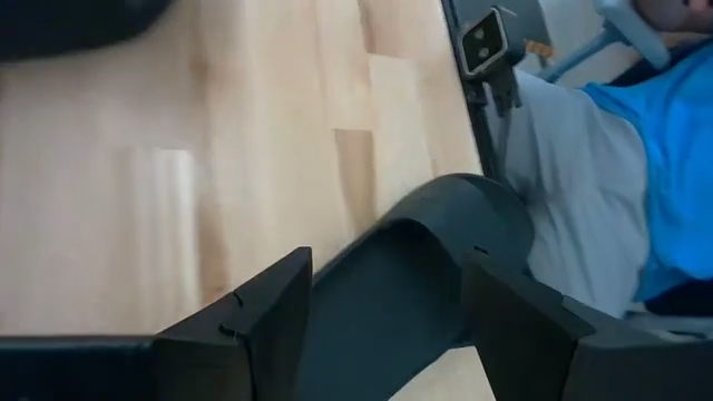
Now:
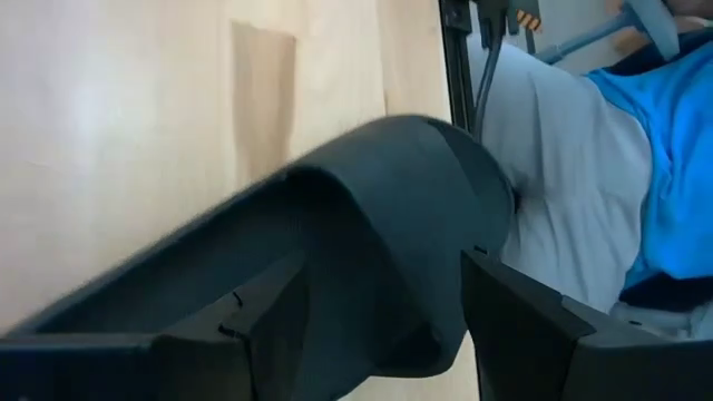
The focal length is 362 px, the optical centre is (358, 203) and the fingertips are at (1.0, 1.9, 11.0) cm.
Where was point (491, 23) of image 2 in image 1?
[502, 100]
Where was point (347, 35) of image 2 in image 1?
[402, 123]
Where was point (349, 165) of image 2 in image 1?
[426, 216]
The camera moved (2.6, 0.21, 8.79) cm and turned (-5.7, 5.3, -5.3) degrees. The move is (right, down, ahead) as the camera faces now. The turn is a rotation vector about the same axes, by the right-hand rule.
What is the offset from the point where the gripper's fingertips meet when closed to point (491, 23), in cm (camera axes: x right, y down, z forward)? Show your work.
In image 1: (502, 100)
Lens distortion: small
With the camera's turn undone = (502, 100) rotated by (5.7, -5.3, 5.3) degrees = (479, 76)
Disparity in y = 76 - 23 = 53 px
Pixels from centre = 76 - 203 = -127 px
Depth = (focal length · move down - pixels from centre · move ahead) / disparity = (362 · 0.21 - (-127) · 8.79) / 53 = (76.02 - (-1116.33)) / 53 = 1192.35 / 53 = 22.5 cm
Right of the camera = (x - centre x) · depth / focal length = (491 - 358) · 22.5 / 362 = 8.3 cm
Down from the camera = (y - centre y) · depth / focal length = (23 - 203) · 22.5 / 362 = -11.2 cm
From the fingertips = (right, down, depth) - fingertips = (8.3, -11.2, 22.5) - (1.0, 1.9, 11.0) = (7.3, -13.1, 11.5) cm
Would the fingertips close on that exact spot? no
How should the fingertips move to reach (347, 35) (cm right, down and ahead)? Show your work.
In image 1: (402, 123)
Lens distortion: small
With the camera's turn undone = (402, 123) rotated by (5.7, -5.3, 5.3) degrees = (378, 88)
Disparity in y = 88 - 35 = 53 px
Pixels from centre = 88 - 203 = -115 px
Depth = (focal length · move down - pixels from centre · move ahead) / disparity = (362 · 0.21 - (-115) · 8.79) / 53 = (76.02 - (-1010.85)) / 53 = 1086.87 / 53 = 20.5 cm
Right of the camera ≈ -0.7 cm
Down from the camera ≈ -9.7 cm
From the fingertips = (right, down, depth) - fingertips = (-0.7, -9.7, 20.5) - (1.0, 1.9, 11.0) = (-1.7, -11.6, 9.5) cm
Would the fingertips close on that exact spot? no
